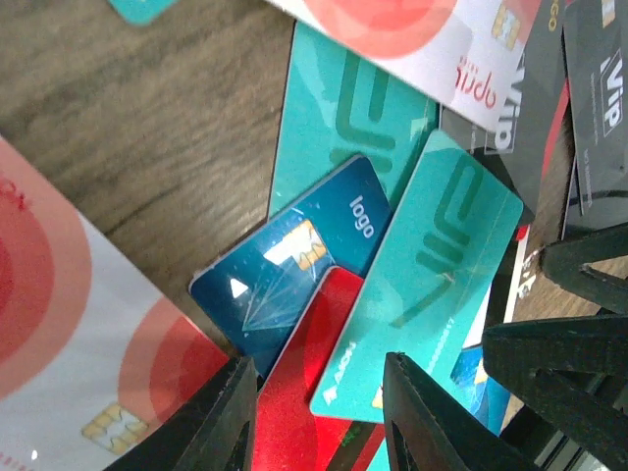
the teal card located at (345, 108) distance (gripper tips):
7 cm
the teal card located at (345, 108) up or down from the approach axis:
up
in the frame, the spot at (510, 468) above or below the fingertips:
below
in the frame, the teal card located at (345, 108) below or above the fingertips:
above
